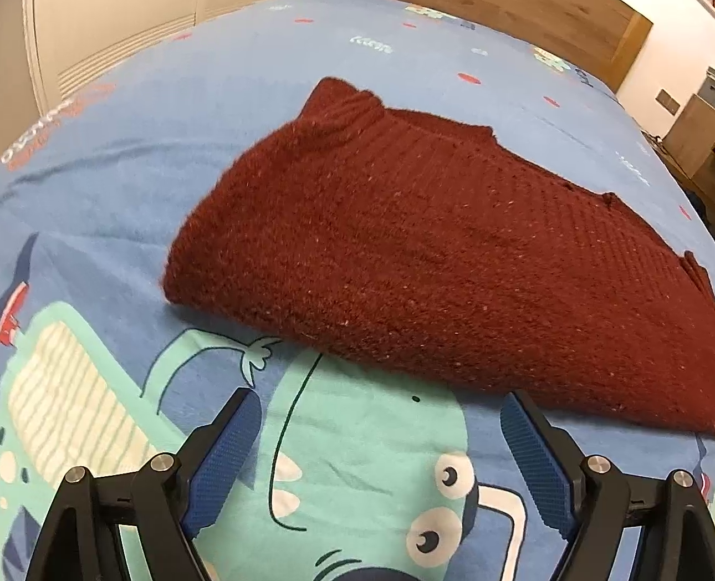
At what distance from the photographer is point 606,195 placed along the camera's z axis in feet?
0.989

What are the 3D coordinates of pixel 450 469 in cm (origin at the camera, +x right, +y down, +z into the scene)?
(4.2, 8.2, 13.5)

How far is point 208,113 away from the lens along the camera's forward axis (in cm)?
26.7

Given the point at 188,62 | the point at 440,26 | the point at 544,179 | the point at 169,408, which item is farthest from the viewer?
the point at 440,26

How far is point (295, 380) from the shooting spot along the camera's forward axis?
5.87 inches

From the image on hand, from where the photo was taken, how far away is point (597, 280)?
0.597 ft

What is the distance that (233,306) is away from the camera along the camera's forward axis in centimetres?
14.3

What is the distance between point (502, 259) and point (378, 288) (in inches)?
2.90

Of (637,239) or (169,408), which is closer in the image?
(169,408)

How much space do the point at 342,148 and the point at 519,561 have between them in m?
0.248

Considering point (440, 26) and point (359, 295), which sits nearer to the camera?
point (359, 295)

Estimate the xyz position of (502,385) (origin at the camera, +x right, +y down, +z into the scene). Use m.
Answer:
(0.070, 0.046, 0.148)

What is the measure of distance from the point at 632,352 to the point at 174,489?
231 millimetres

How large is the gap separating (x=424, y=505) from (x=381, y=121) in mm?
239

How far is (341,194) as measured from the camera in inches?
6.78

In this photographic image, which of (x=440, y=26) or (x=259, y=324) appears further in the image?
(x=440, y=26)

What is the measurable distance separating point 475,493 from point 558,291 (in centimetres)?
11.7

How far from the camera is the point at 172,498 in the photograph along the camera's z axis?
0.059m

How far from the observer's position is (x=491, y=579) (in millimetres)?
106

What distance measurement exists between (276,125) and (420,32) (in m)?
0.679

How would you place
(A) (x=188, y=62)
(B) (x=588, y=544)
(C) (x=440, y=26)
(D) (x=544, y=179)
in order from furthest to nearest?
(C) (x=440, y=26) → (A) (x=188, y=62) → (D) (x=544, y=179) → (B) (x=588, y=544)

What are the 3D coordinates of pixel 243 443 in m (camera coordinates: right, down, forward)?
(-0.037, 0.049, 0.096)

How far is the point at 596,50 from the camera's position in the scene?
3.425 feet
